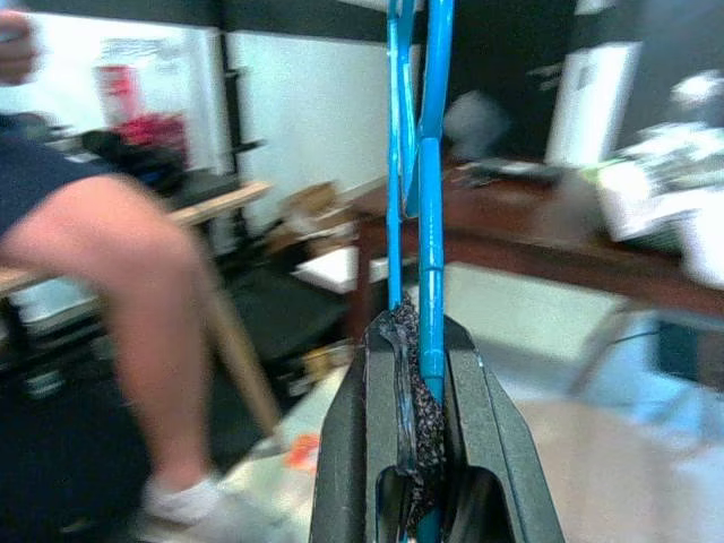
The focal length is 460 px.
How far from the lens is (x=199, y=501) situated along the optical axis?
0.807 meters

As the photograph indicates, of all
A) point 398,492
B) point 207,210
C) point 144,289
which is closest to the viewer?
point 398,492

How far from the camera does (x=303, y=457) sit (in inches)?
44.01

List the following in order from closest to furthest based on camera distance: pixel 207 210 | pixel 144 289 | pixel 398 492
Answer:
1. pixel 398 492
2. pixel 144 289
3. pixel 207 210

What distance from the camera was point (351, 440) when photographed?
7.0 cm

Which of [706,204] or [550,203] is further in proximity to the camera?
[550,203]

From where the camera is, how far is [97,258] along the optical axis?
1.828 ft

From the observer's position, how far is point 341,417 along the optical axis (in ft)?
0.241

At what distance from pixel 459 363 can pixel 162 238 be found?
1.943 feet

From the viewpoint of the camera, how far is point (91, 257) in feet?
1.817

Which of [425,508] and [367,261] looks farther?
[367,261]

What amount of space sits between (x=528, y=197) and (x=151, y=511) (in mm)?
913

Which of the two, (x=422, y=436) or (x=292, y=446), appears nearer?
(x=422, y=436)

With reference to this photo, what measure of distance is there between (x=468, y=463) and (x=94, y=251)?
0.595 meters

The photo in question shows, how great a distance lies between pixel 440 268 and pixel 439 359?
2.1 centimetres

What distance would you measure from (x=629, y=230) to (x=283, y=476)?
0.873m

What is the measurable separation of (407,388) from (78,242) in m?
0.581

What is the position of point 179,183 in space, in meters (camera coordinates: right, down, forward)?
(-0.352, -0.156, 0.881)

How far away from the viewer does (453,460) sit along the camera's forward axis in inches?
2.77

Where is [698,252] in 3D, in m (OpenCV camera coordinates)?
(0.464, -0.017, 0.633)

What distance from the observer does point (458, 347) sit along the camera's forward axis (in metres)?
0.087

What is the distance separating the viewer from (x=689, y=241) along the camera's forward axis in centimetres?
64.1

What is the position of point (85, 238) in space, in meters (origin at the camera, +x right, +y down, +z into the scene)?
(-0.331, -0.032, 0.547)
